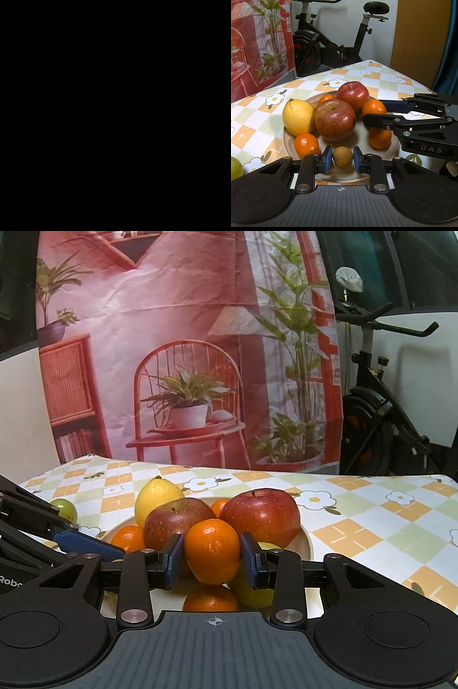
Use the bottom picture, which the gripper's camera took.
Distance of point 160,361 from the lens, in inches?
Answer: 34.1
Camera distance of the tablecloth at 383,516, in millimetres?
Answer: 261
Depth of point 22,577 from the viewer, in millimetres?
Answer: 78
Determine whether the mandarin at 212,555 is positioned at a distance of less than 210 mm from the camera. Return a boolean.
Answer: True
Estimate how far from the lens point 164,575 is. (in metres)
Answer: 0.093
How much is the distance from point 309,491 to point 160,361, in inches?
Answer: 29.0
